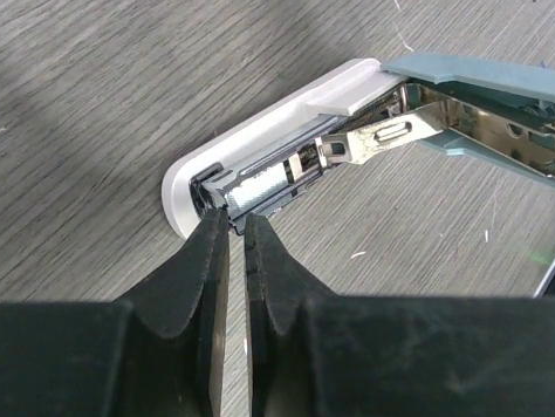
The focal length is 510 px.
Which direction, left or right, aligns the end effector with the silvery ribbed strip at (269, 184)?
Answer:
right
